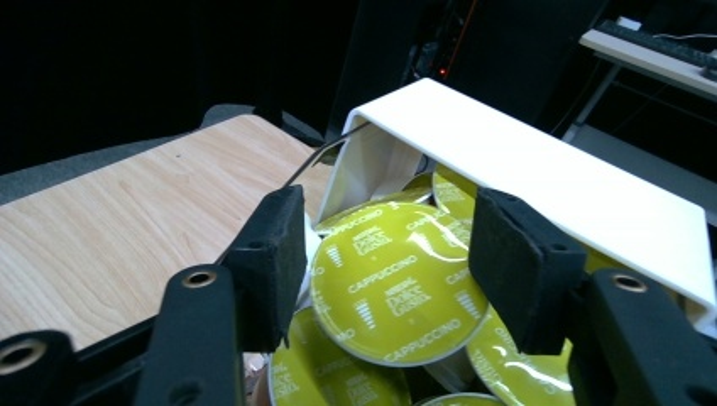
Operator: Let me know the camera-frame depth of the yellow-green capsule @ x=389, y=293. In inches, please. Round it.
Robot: I'd estimate 4 inches.
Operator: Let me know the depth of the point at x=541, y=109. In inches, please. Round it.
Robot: I'd estimate 54 inches.
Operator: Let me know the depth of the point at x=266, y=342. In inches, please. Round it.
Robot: I'd estimate 3 inches.
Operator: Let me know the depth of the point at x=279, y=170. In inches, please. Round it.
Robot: I'd estimate 20 inches.
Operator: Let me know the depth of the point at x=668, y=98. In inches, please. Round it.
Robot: I'd estimate 56 inches.
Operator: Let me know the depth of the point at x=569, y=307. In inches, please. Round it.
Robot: I'd estimate 3 inches.
